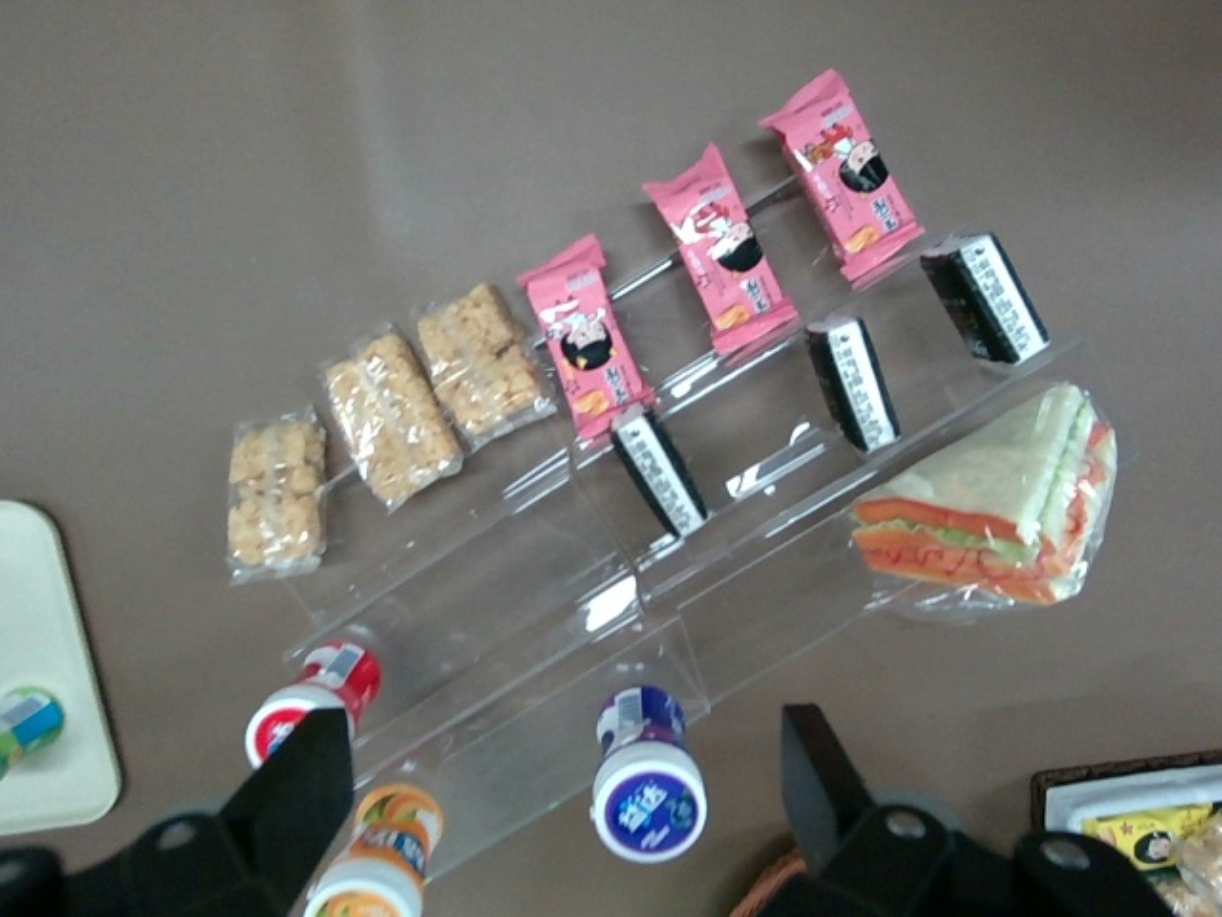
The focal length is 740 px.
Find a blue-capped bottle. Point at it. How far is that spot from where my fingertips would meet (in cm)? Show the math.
Where the fingertips would meet: at (573, 712), depth: about 15.5 cm
Blue-capped bottle: at (646, 788), depth: about 35.0 cm
Forward = object depth - fingertip depth = 35.0 - 15.5 = 19.5 cm
Right of the fingertips: about 2.3 cm
Down from the fingertips: about 10.4 cm
Total distance = sqrt(forward^2 + right^2 + down^2) = sqrt(19.5^2 + 2.3^2 + 10.4^2) = 22.2 cm
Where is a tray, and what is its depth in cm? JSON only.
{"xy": [42, 602], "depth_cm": 56.6}
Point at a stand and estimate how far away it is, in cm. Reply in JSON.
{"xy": [631, 572], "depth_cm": 57.1}
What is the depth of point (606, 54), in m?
0.513
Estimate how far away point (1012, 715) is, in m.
0.597
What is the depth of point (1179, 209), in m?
0.535
